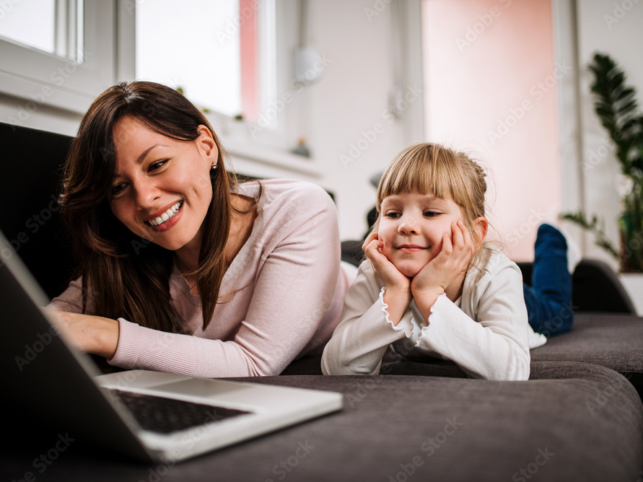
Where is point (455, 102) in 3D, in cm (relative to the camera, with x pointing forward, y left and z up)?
(374, -100, 104)

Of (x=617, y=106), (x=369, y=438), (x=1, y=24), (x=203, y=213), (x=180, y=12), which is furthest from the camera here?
(x=617, y=106)

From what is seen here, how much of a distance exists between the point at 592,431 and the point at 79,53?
1.59 m

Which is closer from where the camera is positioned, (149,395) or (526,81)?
(149,395)

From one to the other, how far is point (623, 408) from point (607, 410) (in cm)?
8

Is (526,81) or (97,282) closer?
(97,282)

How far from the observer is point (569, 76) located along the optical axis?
3424 millimetres

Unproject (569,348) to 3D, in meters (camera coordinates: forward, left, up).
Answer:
(1.06, -0.53, -0.23)

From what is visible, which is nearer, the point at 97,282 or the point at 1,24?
the point at 97,282

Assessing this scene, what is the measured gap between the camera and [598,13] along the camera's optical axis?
3.35m

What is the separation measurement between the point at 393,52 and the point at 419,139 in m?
0.65

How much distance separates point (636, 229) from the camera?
2997 mm

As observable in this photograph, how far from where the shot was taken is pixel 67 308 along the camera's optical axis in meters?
1.02

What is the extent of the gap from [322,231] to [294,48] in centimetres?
192

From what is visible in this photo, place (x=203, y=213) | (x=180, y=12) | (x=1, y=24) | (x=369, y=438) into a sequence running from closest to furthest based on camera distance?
1. (x=369, y=438)
2. (x=203, y=213)
3. (x=1, y=24)
4. (x=180, y=12)

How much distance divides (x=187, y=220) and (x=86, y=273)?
25 cm

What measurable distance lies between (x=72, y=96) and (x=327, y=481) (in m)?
1.37

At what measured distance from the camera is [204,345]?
2.80 feet

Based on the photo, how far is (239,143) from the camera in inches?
82.9

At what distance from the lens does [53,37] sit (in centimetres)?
148

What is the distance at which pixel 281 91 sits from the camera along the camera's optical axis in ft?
8.38

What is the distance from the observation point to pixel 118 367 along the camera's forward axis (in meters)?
0.86

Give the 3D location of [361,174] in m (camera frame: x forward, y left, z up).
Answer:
(3.18, -0.26, 0.42)
